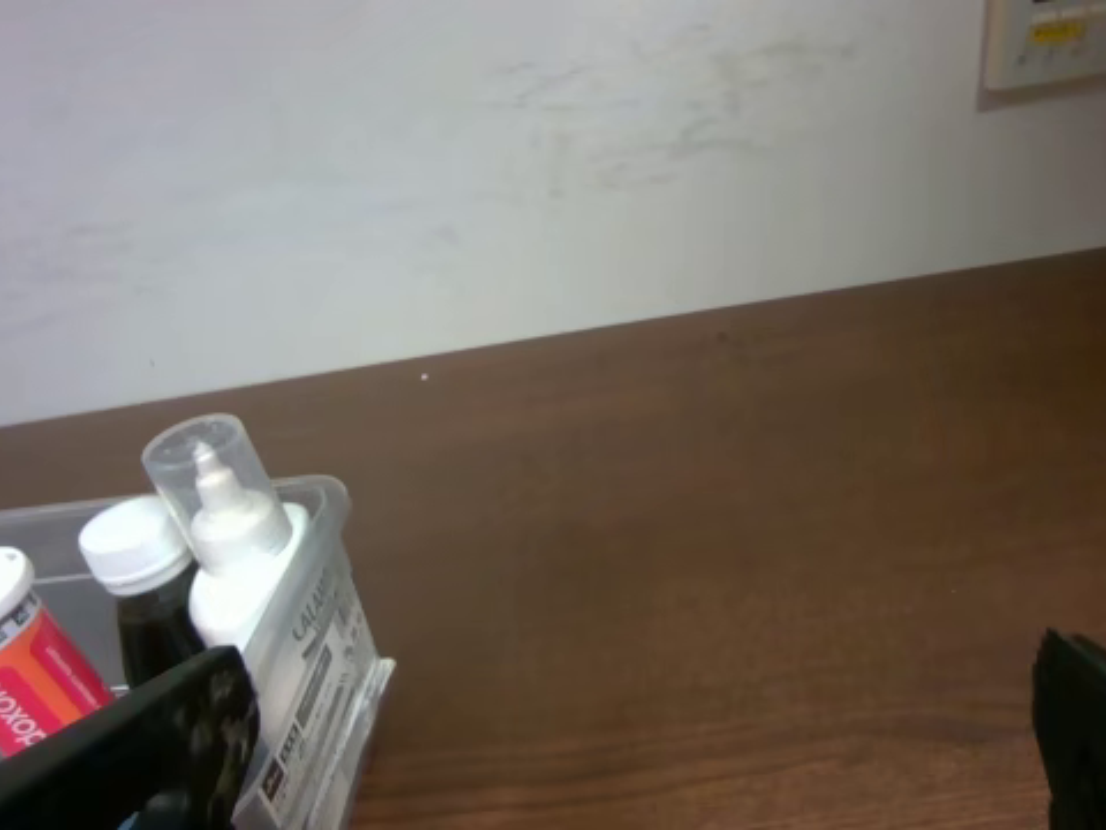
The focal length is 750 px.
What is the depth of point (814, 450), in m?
0.432
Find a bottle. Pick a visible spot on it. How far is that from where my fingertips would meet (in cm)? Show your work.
Where the fingertips would meet: pixel (611, 686), depth ≈ 9.5 cm
Bottle: pixel (243, 529), depth ≈ 24.4 cm
Ahead = object depth - fingertip depth = 24.4 - 9.5 = 14.9 cm
Right of the fingertips ≈ -12.1 cm
Down from the fingertips ≈ 0.4 cm
Total distance = √(ahead² + right² + down²) = √(14.9² + (-12.1)² + 0.4²) = 19.2 cm
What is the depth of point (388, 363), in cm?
63.0
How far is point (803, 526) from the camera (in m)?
0.377
